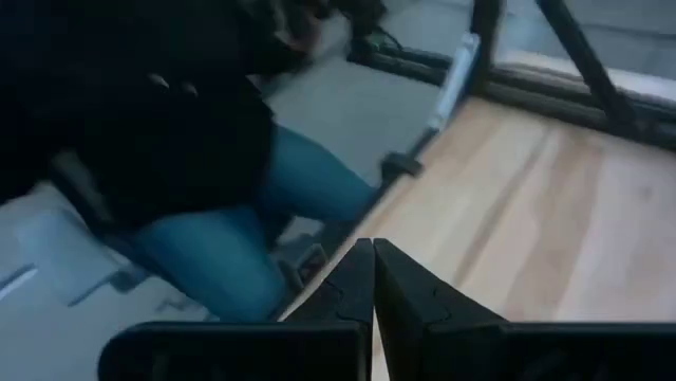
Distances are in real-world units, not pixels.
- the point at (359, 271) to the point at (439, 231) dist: 373 millimetres.
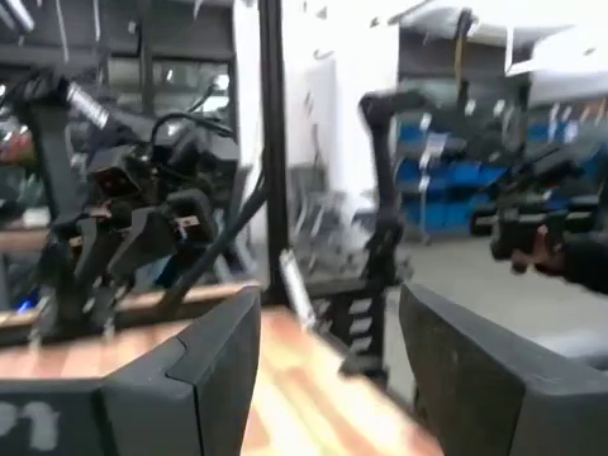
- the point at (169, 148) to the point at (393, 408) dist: 396 millimetres.
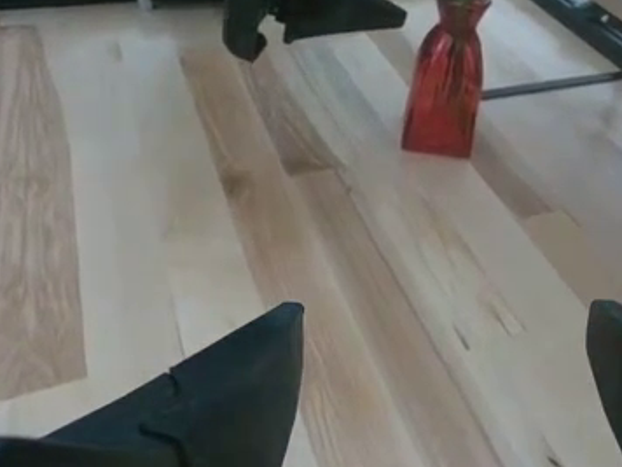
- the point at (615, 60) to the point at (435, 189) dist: 291 millimetres.
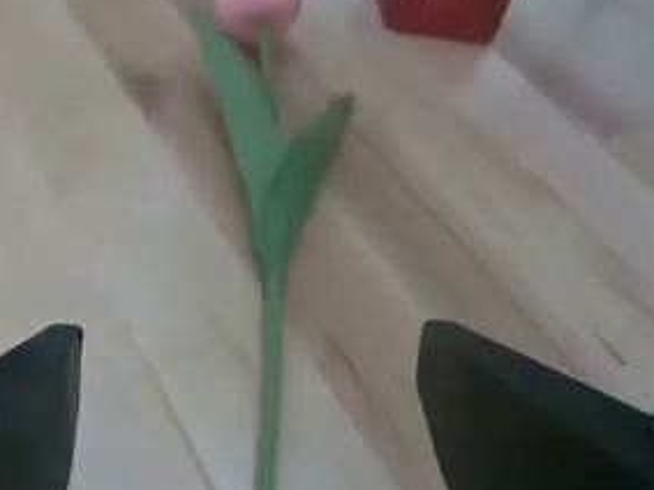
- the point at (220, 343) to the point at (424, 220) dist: 94 millimetres.
